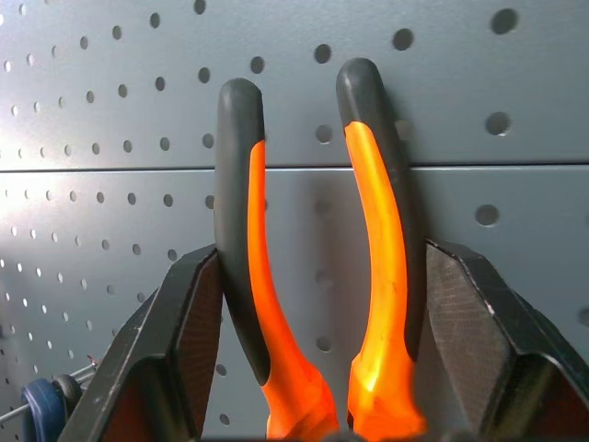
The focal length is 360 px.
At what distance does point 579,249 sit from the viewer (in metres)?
0.089

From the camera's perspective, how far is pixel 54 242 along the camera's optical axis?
203 mm

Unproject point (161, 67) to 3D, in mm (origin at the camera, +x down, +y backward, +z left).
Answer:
(-61, -143, 51)

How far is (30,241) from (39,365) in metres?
0.087

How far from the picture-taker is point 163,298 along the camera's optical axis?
0.070m

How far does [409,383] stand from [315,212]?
0.058m

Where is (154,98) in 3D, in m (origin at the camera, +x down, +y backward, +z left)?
(-0.050, -0.148, 0.056)

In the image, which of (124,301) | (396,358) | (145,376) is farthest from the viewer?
(124,301)

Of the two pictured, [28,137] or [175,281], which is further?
[28,137]

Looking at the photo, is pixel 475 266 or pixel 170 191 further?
pixel 170 191

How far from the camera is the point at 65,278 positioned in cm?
20.5

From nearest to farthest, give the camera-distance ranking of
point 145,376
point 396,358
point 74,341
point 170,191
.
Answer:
point 145,376, point 396,358, point 170,191, point 74,341

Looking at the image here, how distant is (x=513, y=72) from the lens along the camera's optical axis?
0.090 meters

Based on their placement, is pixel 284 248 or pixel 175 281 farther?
pixel 284 248

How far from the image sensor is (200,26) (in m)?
0.131

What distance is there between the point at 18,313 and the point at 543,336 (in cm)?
29.7

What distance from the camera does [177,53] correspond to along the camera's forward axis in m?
0.138

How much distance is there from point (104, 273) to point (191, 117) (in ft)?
0.323

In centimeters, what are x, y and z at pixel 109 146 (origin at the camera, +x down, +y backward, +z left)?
(-3.4, -16.5, 8.3)

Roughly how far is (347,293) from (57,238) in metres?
0.171

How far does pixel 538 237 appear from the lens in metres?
0.092

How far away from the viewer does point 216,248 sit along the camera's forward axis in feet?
0.293

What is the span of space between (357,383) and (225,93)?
0.077 meters
